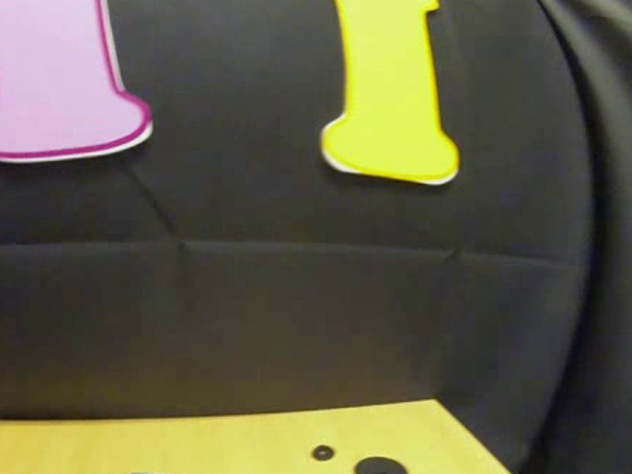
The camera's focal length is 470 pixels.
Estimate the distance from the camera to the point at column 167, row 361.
approx. 44.1 cm

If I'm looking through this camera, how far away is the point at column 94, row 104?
approx. 35.6 cm

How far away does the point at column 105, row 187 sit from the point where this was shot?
approx. 37.4 cm

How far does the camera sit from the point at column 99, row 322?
approx. 40.2 cm

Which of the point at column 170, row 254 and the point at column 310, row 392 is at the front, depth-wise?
the point at column 170, row 254

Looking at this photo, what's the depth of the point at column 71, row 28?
approx. 33.8 cm

